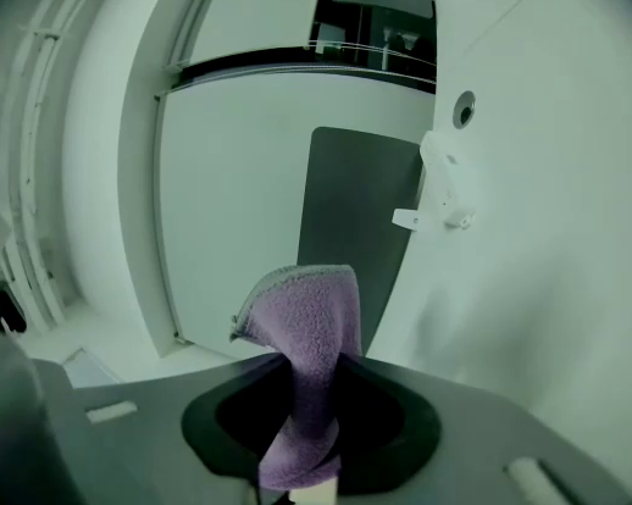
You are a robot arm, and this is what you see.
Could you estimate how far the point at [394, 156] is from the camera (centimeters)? Roughly 34.7 centimeters from the viewpoint.
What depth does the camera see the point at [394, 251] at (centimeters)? Somewhere near 41.5 centimeters.
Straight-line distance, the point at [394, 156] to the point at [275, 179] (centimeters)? They're about 38.6 centimeters apart.
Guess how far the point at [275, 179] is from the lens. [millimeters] Its depth is about 591 millimeters.
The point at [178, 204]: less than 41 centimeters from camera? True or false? false
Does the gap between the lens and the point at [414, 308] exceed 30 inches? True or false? false
